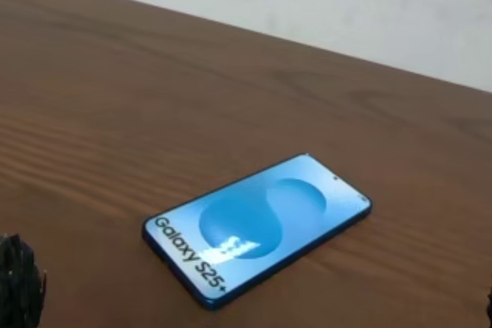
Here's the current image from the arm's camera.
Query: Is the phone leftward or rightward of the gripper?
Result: Left.
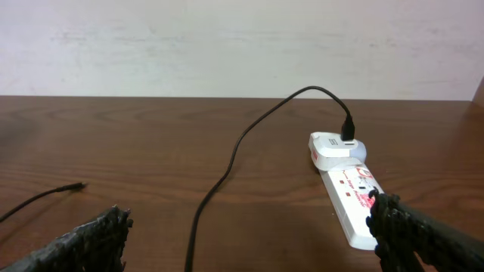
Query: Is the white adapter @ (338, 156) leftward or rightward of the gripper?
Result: Right.
